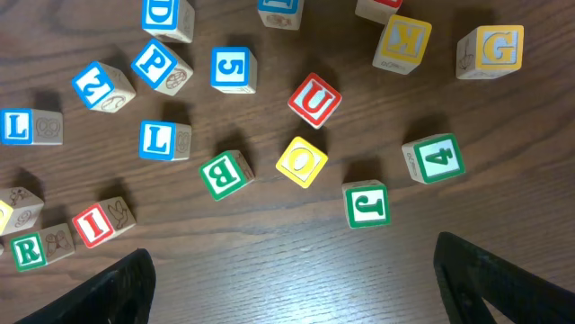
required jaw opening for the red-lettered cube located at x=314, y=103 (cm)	3.0
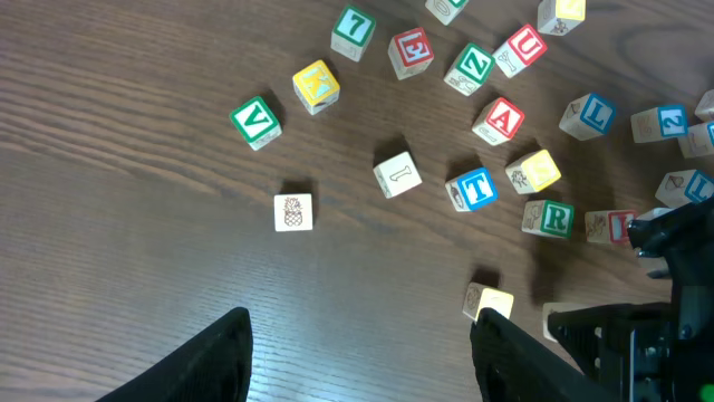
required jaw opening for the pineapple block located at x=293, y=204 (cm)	3.0
